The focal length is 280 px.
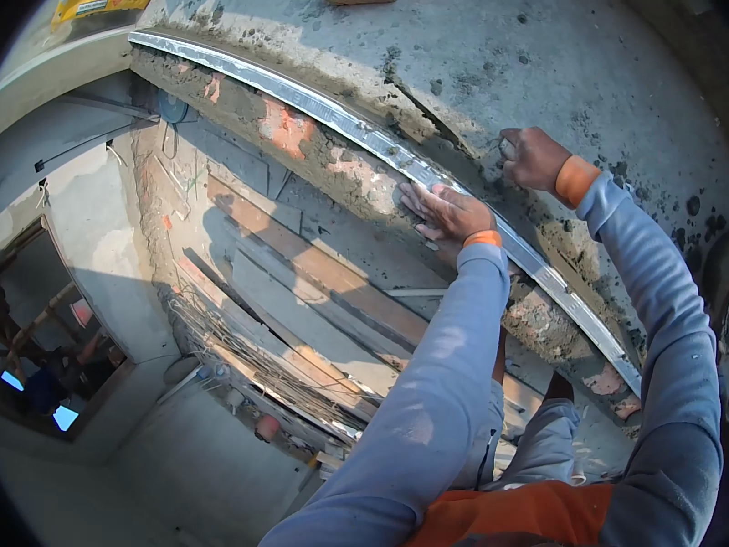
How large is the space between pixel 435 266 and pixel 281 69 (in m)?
0.531

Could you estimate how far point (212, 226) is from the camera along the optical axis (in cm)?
148.1

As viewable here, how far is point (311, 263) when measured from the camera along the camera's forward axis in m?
1.209

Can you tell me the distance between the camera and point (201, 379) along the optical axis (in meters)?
4.013

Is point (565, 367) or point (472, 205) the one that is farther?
point (565, 367)

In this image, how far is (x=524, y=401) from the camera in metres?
1.131

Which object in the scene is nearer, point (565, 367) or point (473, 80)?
point (473, 80)

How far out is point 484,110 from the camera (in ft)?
1.235

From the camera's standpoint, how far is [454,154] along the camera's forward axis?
0.440m

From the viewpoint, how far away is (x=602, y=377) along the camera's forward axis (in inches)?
17.29

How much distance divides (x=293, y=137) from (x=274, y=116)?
66 millimetres

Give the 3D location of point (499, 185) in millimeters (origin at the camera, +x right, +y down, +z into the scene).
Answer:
(233, -154, 432)

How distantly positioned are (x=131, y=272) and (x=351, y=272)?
6.966 ft

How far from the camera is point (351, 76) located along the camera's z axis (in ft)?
1.429

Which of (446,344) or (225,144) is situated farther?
(225,144)

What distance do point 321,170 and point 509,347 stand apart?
1.018m

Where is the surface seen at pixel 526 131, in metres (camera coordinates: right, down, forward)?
(0.195, -0.175, 0.268)

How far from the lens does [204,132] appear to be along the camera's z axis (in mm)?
1050

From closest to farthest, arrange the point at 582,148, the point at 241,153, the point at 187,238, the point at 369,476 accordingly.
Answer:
1. the point at 369,476
2. the point at 582,148
3. the point at 241,153
4. the point at 187,238

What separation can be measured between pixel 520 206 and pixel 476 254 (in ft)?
0.597

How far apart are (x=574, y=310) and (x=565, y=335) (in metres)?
0.083

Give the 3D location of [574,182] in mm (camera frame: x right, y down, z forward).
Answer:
(227, -101, 230)

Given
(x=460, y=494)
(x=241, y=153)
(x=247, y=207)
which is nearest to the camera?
(x=460, y=494)
